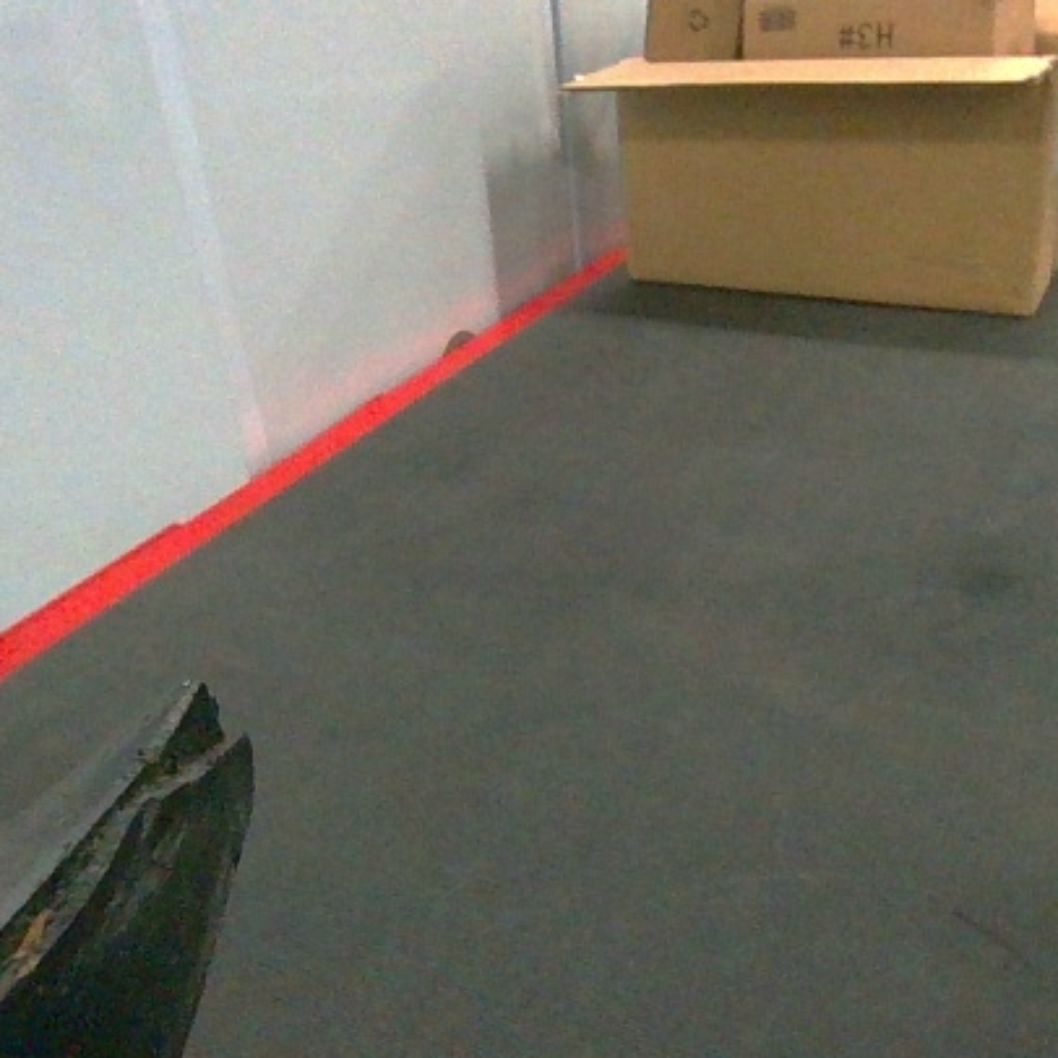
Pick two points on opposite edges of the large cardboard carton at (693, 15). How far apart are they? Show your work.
True span ≈ 10.4 cm
Edges: (647, 12), (740, 18)
Apparent span = √((740 − 647)² + (18 − 12)²) = 93 px
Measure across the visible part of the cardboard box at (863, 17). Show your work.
True span ≈ 29.3 cm
Edges: (745, 22), (1034, 12)
Apparent span = √((1034 − 745)² + (22 − 12)²) = 289 px
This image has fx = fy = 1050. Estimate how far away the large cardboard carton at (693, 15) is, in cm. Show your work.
Depth = focal length × true span / apparent span = 1050 × 10.4 / 93 = 117.4 cm
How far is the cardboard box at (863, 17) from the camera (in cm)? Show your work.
Depth = focal length × true span / apparent span = 1050 × 29.3 / 289 = 106.5 cm
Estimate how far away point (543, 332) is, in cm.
114.2
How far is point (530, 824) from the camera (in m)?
0.497
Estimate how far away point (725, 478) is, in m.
0.798
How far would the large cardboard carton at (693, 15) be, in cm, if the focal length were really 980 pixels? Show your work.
Depth = focal length × true span / apparent span = 980 × 10.4 / 93 = 109.6 cm
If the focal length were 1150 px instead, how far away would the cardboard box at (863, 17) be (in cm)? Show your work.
Depth = focal length × true span / apparent span = 1150 × 29.3 / 289 = 116.6 cm
